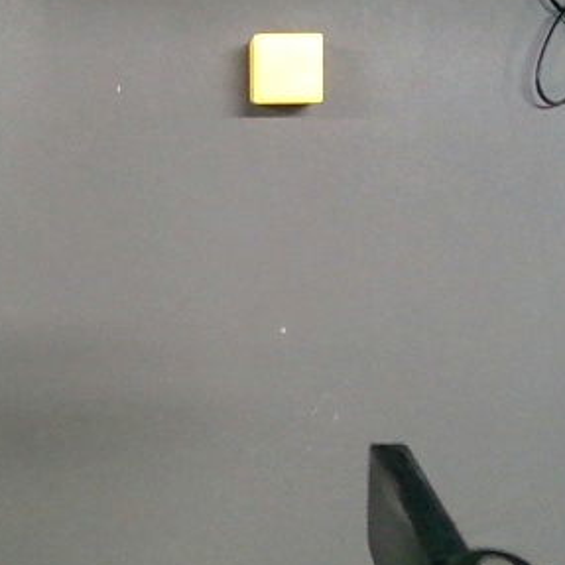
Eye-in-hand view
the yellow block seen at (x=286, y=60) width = 5 centimeters
